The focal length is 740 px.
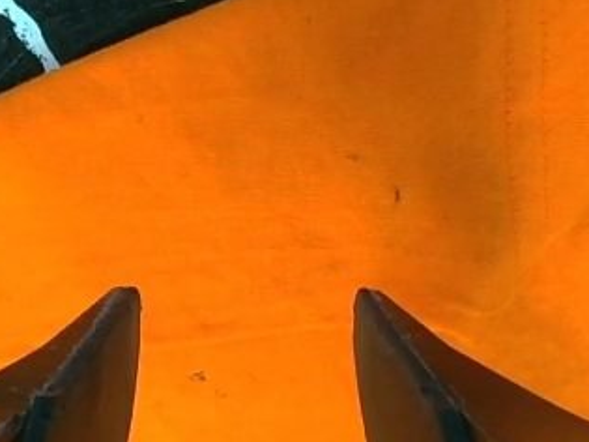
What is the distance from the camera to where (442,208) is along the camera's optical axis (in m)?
0.176

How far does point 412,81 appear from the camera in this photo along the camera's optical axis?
6.50 inches

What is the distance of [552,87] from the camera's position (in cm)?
15.5

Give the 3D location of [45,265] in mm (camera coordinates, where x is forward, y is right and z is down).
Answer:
(195, -68, 12)

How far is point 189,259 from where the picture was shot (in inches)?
7.54

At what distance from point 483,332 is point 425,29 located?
0.080 m

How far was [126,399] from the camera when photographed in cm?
13.5

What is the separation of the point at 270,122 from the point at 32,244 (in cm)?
7.3

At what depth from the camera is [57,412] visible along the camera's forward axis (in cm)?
8.7

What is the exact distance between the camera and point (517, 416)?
0.085 metres

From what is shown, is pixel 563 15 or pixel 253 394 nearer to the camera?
pixel 563 15

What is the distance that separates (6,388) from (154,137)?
0.315 feet

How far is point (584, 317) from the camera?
0.189 meters

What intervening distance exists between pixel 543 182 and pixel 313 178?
0.173 ft

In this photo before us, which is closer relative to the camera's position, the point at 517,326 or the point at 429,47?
the point at 429,47

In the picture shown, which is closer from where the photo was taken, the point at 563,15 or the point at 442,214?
the point at 563,15

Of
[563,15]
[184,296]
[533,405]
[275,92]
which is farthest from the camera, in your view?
[184,296]

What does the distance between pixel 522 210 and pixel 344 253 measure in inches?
1.72

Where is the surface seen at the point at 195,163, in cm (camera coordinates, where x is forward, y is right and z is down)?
(18.1, -2.5, -1.4)

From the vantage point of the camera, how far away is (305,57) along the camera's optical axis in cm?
16.8

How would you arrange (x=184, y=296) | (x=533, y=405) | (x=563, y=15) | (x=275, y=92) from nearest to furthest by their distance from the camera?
(x=533, y=405) → (x=563, y=15) → (x=275, y=92) → (x=184, y=296)

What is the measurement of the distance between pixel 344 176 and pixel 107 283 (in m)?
0.071

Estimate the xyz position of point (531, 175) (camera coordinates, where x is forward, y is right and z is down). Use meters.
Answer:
(0.165, 0.052, -0.010)
